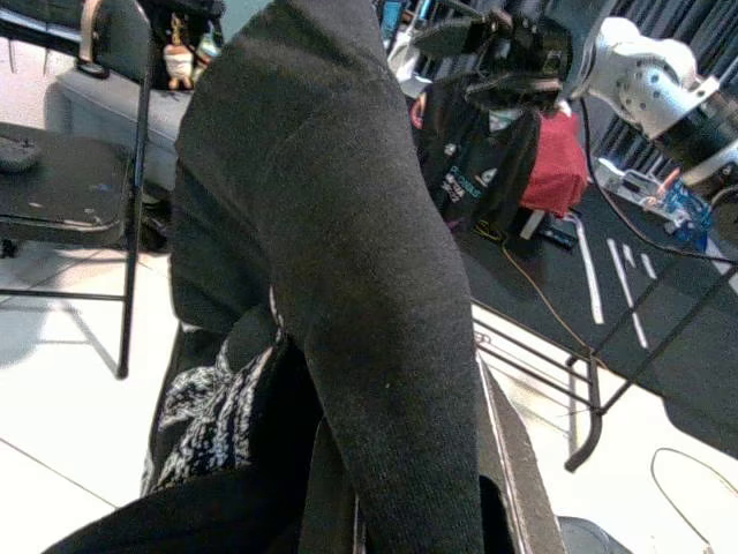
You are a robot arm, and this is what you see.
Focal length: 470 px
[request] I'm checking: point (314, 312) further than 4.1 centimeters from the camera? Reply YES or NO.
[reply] YES
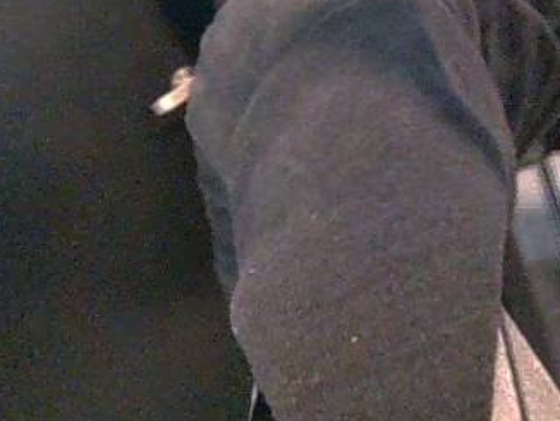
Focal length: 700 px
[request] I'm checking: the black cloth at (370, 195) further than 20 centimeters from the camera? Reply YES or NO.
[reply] NO
